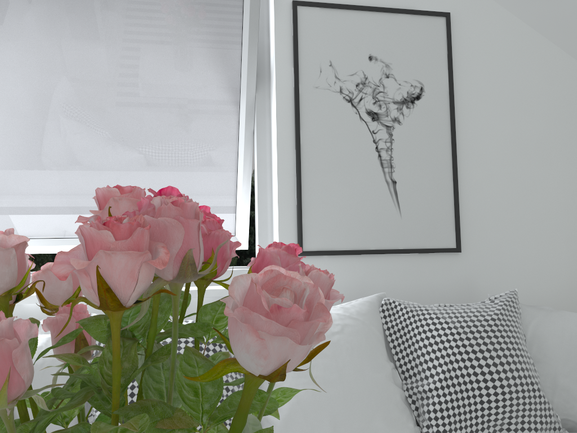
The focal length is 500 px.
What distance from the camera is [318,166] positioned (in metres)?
2.07

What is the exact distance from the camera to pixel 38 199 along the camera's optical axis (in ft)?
7.41

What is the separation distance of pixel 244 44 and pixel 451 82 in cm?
92

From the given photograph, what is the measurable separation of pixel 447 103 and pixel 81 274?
2.14 meters

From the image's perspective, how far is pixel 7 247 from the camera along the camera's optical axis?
38 centimetres

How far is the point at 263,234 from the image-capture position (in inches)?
84.7

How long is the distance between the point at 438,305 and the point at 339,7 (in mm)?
1299

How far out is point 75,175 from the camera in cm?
224

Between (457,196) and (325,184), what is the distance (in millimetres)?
593

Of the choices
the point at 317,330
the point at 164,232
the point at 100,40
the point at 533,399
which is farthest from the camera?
the point at 100,40

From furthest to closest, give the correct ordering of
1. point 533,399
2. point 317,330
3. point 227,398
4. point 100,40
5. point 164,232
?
point 100,40 → point 533,399 → point 227,398 → point 164,232 → point 317,330

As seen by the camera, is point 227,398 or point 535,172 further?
point 535,172

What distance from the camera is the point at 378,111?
7.02 ft

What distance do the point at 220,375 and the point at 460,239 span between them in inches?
80.8

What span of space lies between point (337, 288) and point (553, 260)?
1.02 metres

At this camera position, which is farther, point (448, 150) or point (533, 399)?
point (448, 150)

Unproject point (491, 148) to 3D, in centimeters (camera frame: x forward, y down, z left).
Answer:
(224, -30, -91)

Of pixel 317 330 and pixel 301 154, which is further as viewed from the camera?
pixel 301 154

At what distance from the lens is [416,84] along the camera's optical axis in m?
2.19

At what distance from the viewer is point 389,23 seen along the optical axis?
7.16 feet

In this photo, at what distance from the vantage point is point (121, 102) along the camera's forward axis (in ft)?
7.02

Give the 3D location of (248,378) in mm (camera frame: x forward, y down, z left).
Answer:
(278, 90, 22)

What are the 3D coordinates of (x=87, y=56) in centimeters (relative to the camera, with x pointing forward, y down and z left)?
(204, -65, 82)
